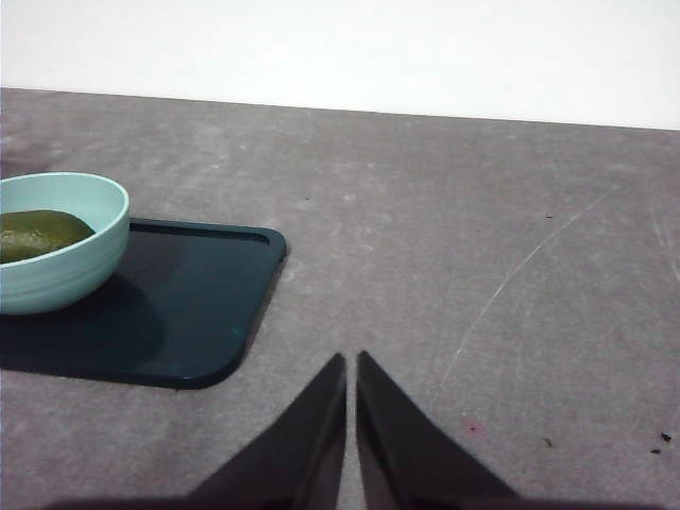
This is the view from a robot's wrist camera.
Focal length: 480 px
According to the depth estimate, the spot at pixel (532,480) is 8.8 in from the camera.
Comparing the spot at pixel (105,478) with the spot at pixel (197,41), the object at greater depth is the spot at pixel (197,41).
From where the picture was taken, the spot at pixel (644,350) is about 11.7 in away.
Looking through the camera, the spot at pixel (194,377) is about 10.3 in away.
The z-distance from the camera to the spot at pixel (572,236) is 16.2 in.
